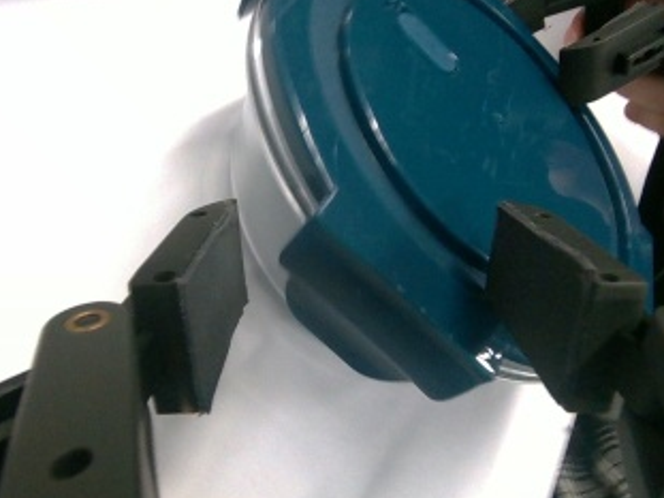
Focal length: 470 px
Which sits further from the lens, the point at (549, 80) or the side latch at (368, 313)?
The point at (549, 80)
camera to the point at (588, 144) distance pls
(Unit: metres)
0.172 metres
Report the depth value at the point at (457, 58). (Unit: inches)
5.8 inches
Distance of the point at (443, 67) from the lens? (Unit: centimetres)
13.9 centimetres
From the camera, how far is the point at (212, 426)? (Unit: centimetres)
12.6 centimetres
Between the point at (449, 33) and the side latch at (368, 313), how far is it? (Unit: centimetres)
10.5 centimetres
